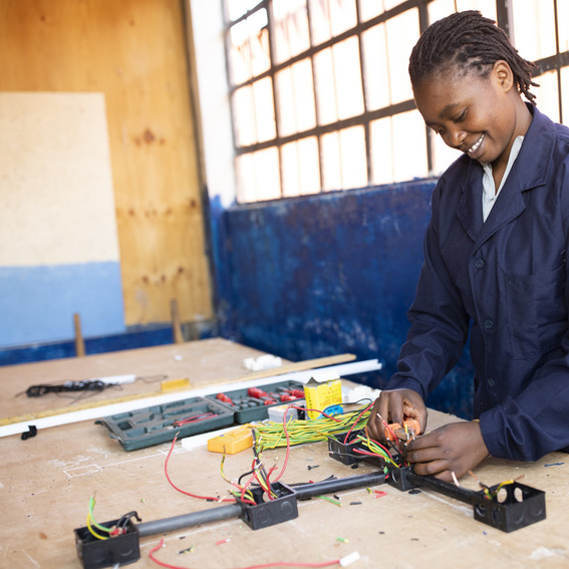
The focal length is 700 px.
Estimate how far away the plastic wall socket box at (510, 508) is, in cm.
110.9
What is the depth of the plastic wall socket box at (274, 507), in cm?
119.5
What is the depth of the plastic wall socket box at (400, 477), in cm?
131.2
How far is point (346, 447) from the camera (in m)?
1.506
